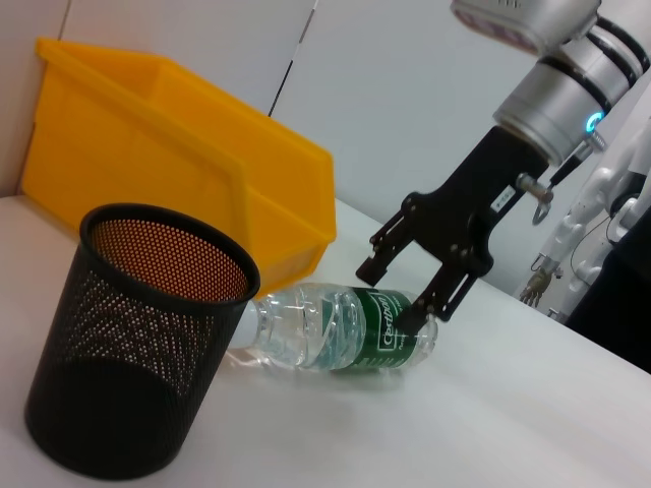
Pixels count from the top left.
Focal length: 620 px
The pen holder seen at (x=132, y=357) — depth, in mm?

Approximately 268 mm.

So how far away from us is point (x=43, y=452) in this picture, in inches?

Close to 11.3 in.

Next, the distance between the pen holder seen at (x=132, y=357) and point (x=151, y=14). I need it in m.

It's about 0.349 m.

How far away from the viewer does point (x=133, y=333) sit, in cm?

Looks like 26.3 cm.

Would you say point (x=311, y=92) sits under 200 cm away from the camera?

yep

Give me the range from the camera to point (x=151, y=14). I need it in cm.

It's 51.5 cm away.

